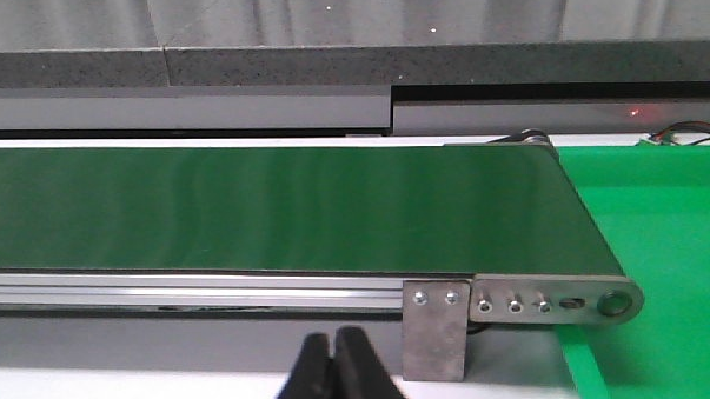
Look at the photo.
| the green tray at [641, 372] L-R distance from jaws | right by 16 cm |
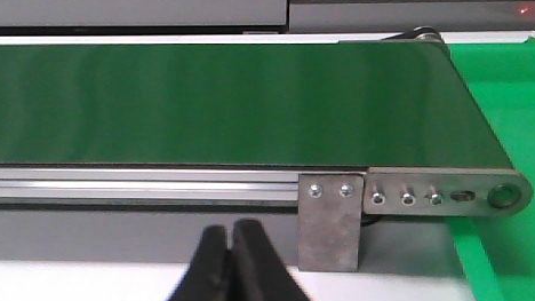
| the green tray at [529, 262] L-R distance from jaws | right by 16 cm |
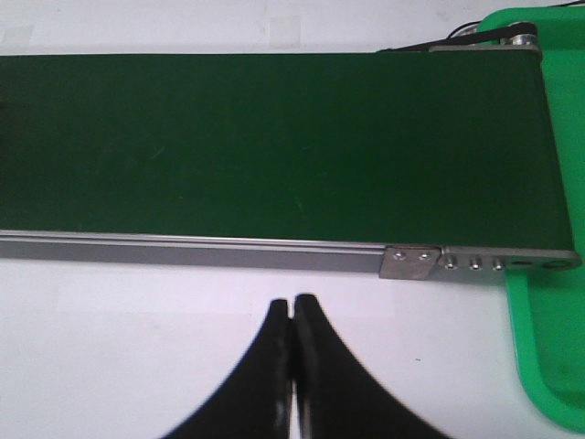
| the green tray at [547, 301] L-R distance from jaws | right by 18 cm |
